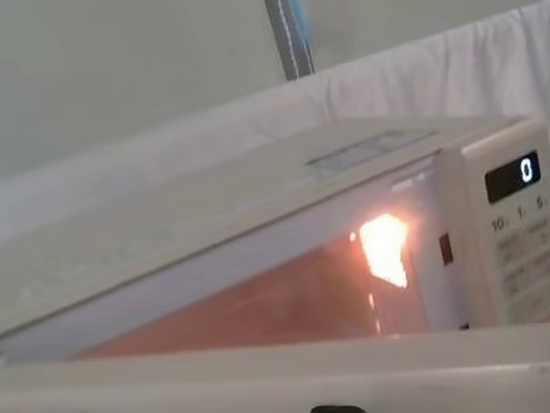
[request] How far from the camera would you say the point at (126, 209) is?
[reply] Roughly 0.516 meters.
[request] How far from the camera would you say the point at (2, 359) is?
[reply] Roughly 0.277 meters.
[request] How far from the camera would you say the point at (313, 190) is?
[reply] Roughly 0.378 meters.
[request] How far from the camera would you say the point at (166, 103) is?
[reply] Roughly 0.895 meters.
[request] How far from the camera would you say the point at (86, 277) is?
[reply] Roughly 0.336 meters.
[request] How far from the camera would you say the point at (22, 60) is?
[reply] Roughly 0.820 meters.
